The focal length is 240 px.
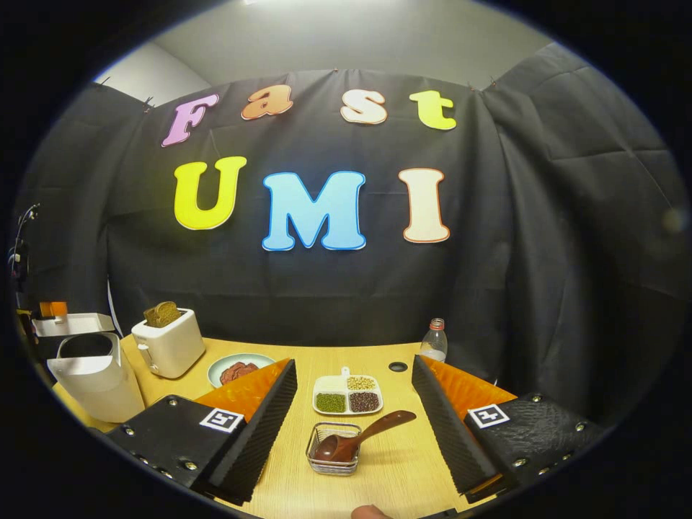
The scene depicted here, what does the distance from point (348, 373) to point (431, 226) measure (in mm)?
599

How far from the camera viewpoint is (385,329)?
769 mm

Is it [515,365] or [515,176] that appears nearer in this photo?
[515,365]

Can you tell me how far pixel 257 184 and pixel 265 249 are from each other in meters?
0.270

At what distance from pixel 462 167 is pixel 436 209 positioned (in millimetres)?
250

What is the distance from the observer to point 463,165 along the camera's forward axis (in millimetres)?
766

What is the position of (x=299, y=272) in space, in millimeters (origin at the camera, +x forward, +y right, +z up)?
(766, -156, -51)

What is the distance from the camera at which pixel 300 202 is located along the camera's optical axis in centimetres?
76.1

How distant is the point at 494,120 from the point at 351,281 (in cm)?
109.0

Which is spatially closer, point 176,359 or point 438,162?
point 176,359

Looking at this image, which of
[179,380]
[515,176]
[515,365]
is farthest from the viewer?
[515,176]

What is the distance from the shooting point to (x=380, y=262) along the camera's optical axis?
76.7 cm

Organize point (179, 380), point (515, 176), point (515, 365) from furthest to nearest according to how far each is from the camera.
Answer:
point (515, 176), point (515, 365), point (179, 380)

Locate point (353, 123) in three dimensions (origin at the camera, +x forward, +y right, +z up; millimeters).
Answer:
(765, 26, 607)

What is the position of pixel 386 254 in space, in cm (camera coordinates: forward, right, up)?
(76.7, 13.6, 2.1)

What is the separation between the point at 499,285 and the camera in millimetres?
693

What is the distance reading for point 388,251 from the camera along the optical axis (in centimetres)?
76.6

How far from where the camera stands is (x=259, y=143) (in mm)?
748

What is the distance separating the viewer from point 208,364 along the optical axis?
545 mm

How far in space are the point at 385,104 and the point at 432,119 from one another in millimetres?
214

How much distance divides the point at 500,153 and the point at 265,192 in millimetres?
961

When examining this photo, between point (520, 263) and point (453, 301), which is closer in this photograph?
point (520, 263)

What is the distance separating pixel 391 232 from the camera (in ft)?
2.514
